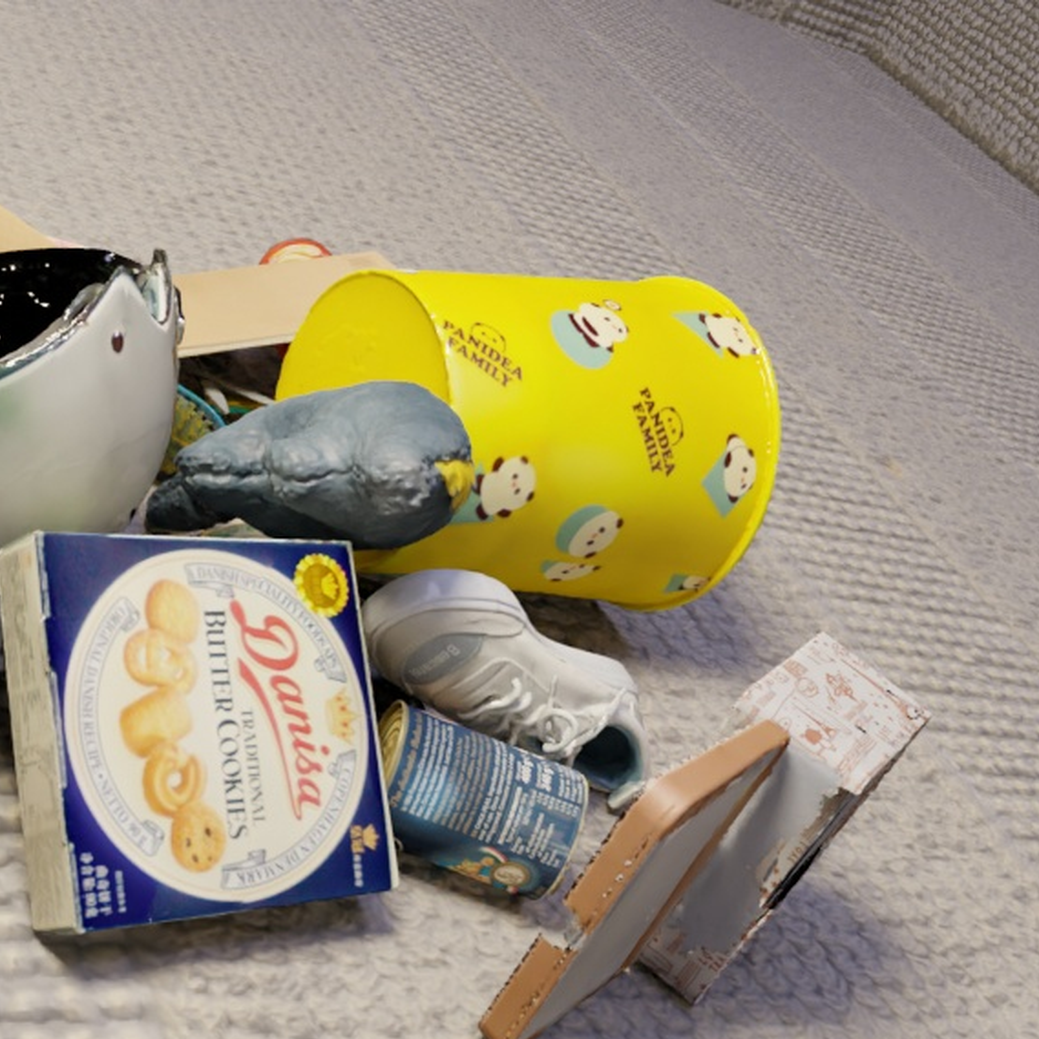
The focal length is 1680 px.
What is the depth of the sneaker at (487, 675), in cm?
94.6
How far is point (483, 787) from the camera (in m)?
0.857
